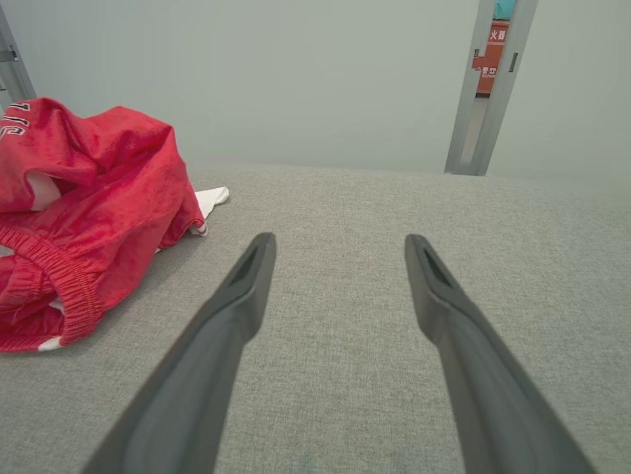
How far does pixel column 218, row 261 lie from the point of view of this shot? 28.4 centimetres
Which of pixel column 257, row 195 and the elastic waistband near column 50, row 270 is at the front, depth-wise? the elastic waistband near column 50, row 270
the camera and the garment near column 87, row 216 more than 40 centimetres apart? nope
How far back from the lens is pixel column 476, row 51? 58.1 centimetres
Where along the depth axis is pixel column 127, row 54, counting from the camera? 65.4 centimetres
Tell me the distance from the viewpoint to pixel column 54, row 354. 22.1 centimetres
